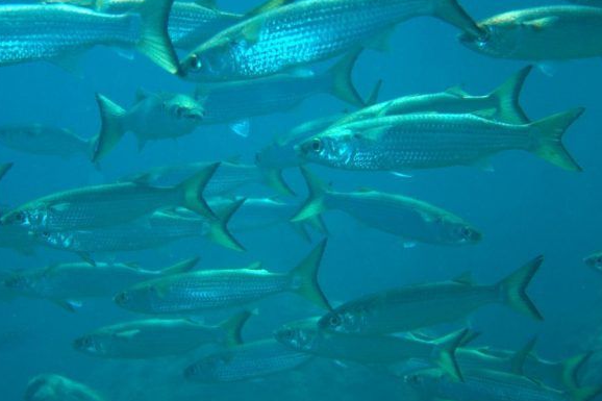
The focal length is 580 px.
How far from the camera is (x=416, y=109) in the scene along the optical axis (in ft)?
20.7

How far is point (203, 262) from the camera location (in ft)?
86.4

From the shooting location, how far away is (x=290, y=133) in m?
8.22

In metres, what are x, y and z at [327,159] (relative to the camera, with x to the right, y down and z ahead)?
(0.20, -0.33, 4.72)

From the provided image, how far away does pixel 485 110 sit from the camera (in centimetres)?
578

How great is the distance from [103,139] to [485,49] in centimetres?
325

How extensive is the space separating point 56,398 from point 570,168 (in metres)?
6.78

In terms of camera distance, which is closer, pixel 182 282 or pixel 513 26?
pixel 513 26

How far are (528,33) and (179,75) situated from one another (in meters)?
2.63

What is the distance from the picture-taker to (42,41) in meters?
3.90

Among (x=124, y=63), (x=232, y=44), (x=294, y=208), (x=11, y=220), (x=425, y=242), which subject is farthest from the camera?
(x=124, y=63)

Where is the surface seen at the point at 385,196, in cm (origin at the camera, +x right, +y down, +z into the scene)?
(95, -6, 696)

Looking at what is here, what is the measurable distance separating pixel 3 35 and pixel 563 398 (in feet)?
22.6

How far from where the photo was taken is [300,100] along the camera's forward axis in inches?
297

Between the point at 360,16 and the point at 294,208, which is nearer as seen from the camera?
the point at 360,16

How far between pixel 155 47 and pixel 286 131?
4.43m

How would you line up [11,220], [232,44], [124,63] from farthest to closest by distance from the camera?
[124,63]
[11,220]
[232,44]

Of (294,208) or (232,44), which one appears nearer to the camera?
(232,44)

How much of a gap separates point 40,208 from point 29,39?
6.16ft

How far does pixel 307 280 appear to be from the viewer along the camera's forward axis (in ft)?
19.4

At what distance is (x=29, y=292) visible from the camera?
22.7 feet

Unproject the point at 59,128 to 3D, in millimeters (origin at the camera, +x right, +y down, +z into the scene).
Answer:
(-3690, -1095, 8432)

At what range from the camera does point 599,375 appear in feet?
39.2
